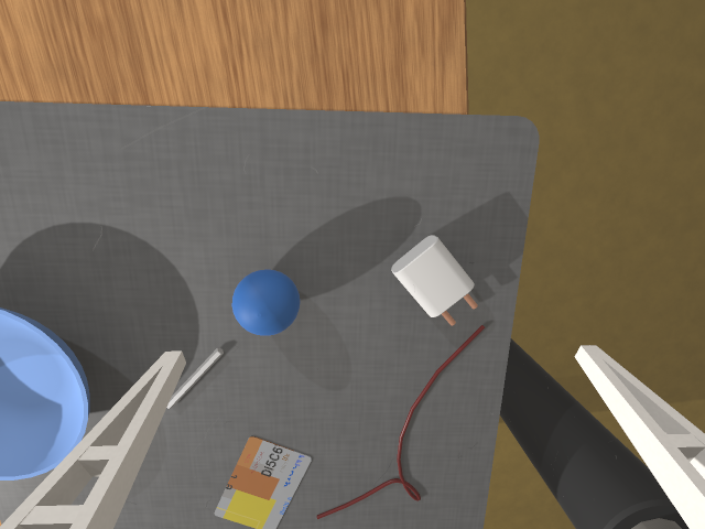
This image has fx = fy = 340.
Compute the depth of the ball at [266, 302] in camera coordinates. Answer in centimeters. Around 20.4 centimeters
Compute the depth of pixel [3, 187] in camera coordinates. Answer in centimeters. Around 22.2 centimeters
Compute the depth of the bowl at [38, 398] in camera coordinates. Answer in centimeters. Around 25.5 centimeters
Compute the depth of the plug at [434, 278] in camera coordinates. Answer in centimeters. Around 22.2 centimeters
